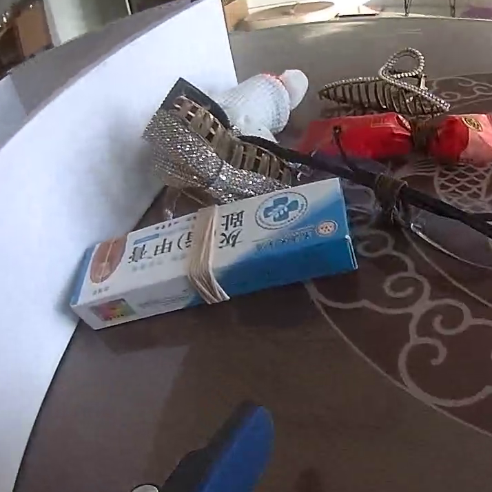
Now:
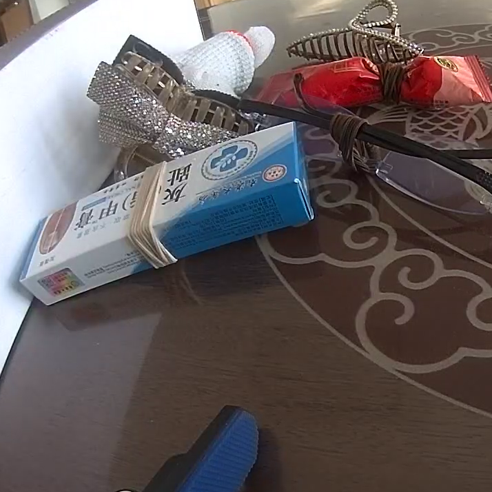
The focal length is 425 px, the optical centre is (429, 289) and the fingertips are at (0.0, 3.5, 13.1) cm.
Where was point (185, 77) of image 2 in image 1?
[231, 122]
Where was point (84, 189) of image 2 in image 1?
[128, 219]
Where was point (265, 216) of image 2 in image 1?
[315, 265]
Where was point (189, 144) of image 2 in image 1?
[241, 190]
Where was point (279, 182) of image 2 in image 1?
[331, 238]
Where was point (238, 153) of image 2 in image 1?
[290, 205]
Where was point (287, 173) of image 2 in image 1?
[338, 229]
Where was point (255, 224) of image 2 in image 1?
[304, 271]
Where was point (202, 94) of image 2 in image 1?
[248, 140]
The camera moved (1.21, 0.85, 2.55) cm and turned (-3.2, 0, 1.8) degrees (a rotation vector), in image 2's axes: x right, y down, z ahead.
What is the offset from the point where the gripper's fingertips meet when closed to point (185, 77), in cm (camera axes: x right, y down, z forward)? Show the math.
In image 1: (231, 122)
Lens distortion: too large to triangulate
Depth by eye ≈ 17.5 cm
Right of the camera ≈ -12.7 cm
Down from the camera ≈ -11.1 cm
Offset = (right, down, depth) - fingertips = (-12.7, -11.1, 17.5) - (0.0, 3.5, 13.1) = (-12.7, -14.6, 4.4) cm
Is that point where the fingertips would close? no
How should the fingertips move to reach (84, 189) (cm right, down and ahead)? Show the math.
In image 1: (128, 219)
Lens distortion: too large to triangulate
Depth by eye ≈ 17.0 cm
Right of the camera ≈ -18.8 cm
Down from the camera ≈ -5.5 cm
Offset = (right, down, depth) - fingertips = (-18.8, -5.5, 17.0) - (0.0, 3.5, 13.1) = (-18.8, -9.0, 3.9) cm
Is that point where the fingertips would close? no
